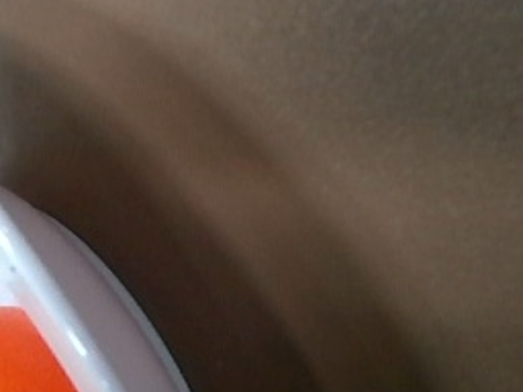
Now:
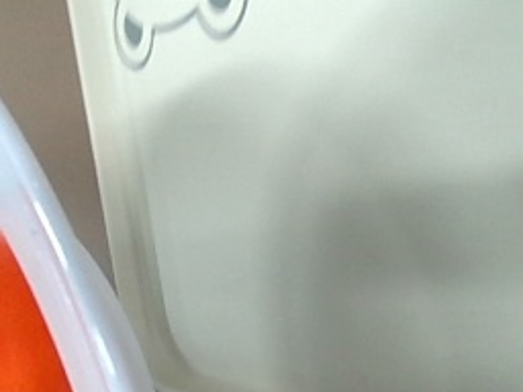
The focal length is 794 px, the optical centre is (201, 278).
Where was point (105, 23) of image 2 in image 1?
out of view
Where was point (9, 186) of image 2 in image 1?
moved
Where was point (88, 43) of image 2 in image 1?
out of view
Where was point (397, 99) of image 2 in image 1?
out of view
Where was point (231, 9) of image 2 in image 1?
out of view
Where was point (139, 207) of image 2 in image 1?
out of view
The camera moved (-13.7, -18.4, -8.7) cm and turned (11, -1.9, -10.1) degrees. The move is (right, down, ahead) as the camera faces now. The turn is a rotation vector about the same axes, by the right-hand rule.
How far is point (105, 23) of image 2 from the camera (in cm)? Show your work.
In image 1: out of view, so can't triangulate
Estimated depth ~ 37.7 cm
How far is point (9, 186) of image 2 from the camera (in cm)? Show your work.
In image 1: it moved, so can't triangulate
Estimated depth ~ 13.0 cm
